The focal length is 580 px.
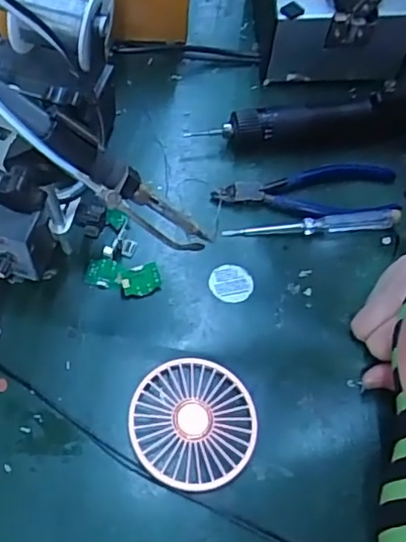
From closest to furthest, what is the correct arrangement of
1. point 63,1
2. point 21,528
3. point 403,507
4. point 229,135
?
point 403,507 → point 21,528 → point 63,1 → point 229,135

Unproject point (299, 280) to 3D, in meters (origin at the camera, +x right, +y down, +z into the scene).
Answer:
(0.074, 0.006, 0.477)

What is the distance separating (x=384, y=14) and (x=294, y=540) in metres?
0.418

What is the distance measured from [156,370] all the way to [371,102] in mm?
293

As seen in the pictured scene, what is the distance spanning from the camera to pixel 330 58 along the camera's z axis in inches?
21.37

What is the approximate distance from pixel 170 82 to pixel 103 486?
37.2cm

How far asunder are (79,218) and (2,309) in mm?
94

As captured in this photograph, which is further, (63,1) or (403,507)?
(63,1)

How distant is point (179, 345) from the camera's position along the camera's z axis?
44.5cm

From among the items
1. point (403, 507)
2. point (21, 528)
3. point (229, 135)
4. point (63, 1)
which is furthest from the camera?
point (229, 135)

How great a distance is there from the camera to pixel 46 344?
0.433 m

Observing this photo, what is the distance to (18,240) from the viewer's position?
0.391 meters

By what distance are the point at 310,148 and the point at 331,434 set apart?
24.1cm

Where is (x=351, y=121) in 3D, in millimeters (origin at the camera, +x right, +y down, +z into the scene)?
(126, -130, 517)

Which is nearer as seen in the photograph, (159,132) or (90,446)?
(90,446)

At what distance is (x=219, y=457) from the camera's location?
40.2 cm

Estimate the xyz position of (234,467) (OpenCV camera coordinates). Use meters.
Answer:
(0.019, 0.130, 0.399)

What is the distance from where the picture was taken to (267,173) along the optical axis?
1.685 ft

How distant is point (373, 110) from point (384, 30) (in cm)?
7.3

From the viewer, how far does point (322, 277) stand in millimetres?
480

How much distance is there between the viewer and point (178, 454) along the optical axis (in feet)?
1.312

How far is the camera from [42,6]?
41.6 centimetres

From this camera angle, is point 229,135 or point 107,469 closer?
point 107,469
